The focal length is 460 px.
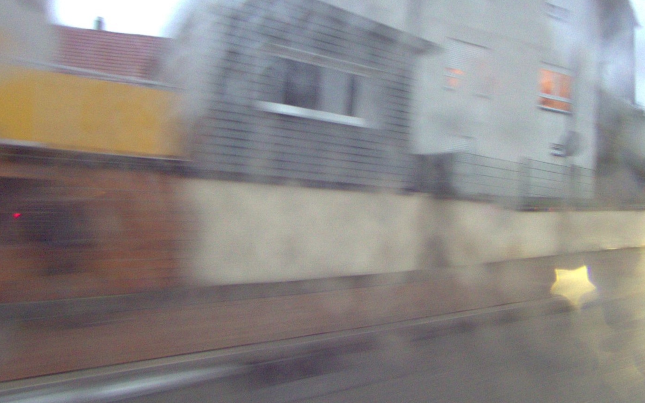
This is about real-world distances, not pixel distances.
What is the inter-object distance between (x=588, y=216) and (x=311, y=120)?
8.96m

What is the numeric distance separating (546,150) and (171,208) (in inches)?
523

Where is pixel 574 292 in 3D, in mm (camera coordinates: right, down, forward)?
(3807, 1317, 6946)

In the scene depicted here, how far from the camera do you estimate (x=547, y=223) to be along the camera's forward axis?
11.2m

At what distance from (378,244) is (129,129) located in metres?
4.33

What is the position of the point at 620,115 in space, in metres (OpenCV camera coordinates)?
(10.86, -3.02, 16.73)

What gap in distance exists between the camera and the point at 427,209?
9810 mm

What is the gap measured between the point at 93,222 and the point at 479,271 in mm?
6655

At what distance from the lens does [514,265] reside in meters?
9.10

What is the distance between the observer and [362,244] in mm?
7823

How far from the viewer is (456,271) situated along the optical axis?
29.2 feet

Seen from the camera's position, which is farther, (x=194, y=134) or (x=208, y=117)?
(x=194, y=134)

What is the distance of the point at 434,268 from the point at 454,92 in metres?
7.13

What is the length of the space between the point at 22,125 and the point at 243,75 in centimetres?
291

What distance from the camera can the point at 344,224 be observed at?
7.64 meters

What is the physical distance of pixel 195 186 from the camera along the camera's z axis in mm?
6417

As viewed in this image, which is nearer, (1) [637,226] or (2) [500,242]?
(2) [500,242]

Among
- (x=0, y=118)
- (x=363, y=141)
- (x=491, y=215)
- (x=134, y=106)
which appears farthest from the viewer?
(x=491, y=215)

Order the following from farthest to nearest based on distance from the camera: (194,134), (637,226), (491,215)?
(637,226), (491,215), (194,134)

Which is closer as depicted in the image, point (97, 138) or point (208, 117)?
point (97, 138)

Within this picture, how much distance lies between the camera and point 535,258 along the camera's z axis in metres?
10.5

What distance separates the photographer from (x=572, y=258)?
10116mm

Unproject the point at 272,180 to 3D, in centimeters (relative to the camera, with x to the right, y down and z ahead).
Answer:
(-76, -31, 698)
